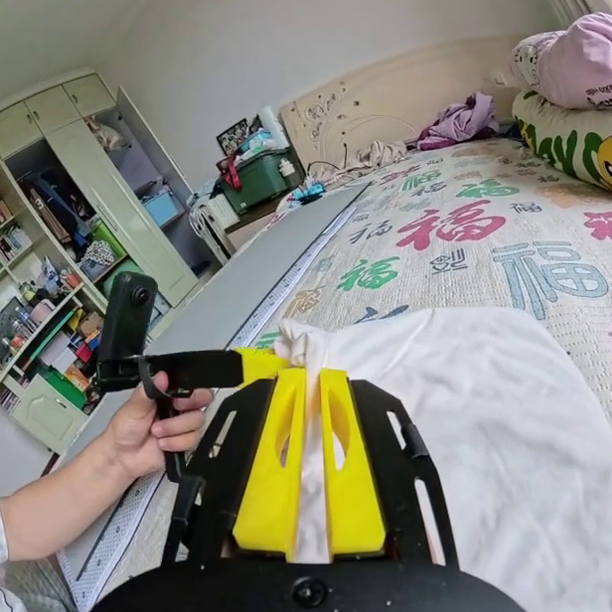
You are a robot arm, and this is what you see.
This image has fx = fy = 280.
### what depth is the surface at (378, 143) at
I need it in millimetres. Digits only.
1787

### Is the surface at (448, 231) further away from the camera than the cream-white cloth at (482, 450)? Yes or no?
yes

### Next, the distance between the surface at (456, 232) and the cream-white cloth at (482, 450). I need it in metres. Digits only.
0.523

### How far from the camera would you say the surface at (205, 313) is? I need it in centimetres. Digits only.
92.1

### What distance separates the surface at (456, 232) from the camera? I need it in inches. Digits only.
23.6

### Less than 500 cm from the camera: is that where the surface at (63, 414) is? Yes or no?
yes

